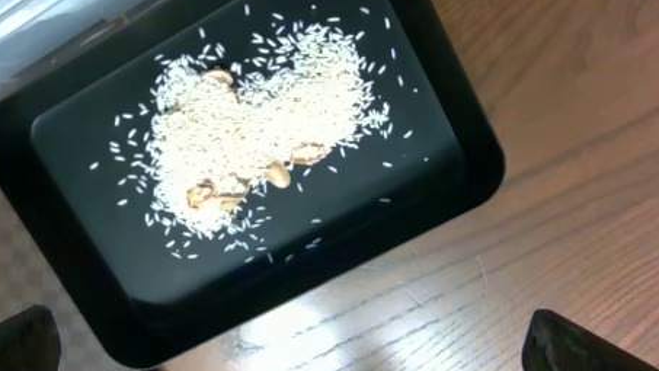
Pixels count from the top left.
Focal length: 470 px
Lining my fingers up with the black tray @ 159,301 takes a sideways move of 0.090 m to the left.
The fingertips would draw even with the black tray @ 159,301 after a forward move of 0.193 m.
